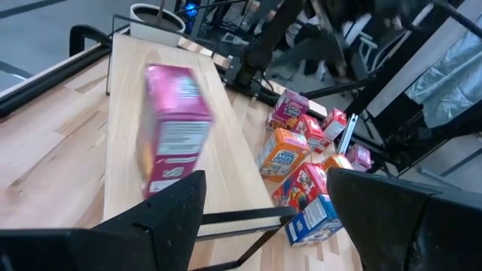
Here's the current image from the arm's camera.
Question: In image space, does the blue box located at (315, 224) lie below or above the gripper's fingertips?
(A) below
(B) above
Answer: (A) below

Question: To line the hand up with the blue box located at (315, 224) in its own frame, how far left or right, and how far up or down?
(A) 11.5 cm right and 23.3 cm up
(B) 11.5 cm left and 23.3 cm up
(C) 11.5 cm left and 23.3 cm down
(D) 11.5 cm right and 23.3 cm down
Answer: (D) 11.5 cm right and 23.3 cm down

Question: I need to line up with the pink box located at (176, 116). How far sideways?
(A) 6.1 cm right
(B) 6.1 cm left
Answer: (B) 6.1 cm left

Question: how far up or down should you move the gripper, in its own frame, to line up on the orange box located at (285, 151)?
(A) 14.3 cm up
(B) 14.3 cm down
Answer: (B) 14.3 cm down

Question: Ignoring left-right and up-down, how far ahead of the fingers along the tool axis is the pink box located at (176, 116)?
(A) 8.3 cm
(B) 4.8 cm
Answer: (A) 8.3 cm

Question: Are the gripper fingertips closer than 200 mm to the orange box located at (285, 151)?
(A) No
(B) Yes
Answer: (A) No

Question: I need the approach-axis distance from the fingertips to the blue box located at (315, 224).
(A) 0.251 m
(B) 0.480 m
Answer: (A) 0.251 m

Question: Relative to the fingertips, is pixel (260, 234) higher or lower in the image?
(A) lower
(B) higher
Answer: (A) lower

